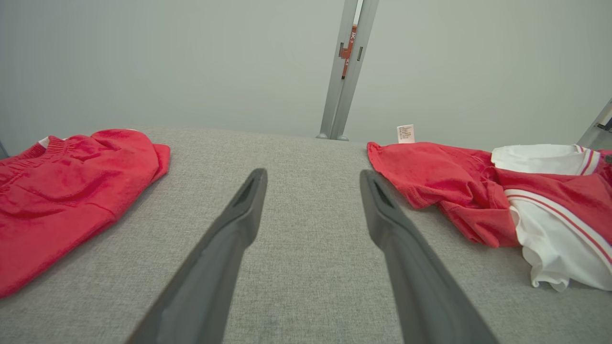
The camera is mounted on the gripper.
Operator: From where this photo was taken, how far away is the surface at 329,221?
Robot: about 23.9 cm
Operator: how much farther is the surface at 551,84 compared to the surface at 284,316
Robot: about 55.2 cm
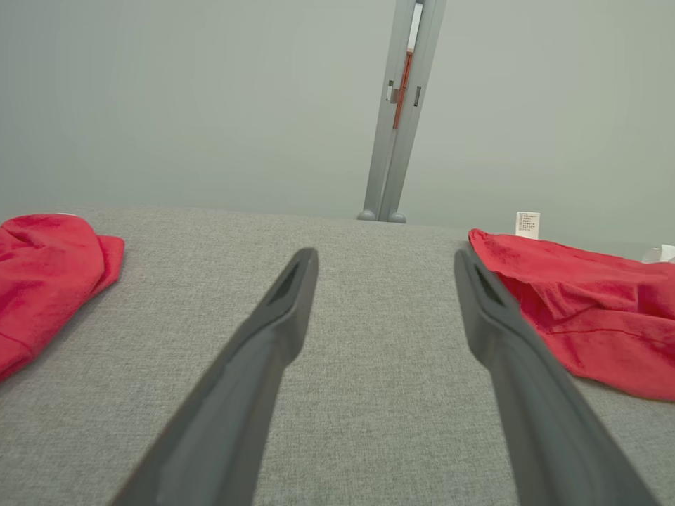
Operator: From where this photo was taken, how far away is the surface at 51,310?
Robot: about 22.3 cm
Operator: how much farther is the surface at 474,86 compared to the surface at 164,240
Robot: about 27.4 cm
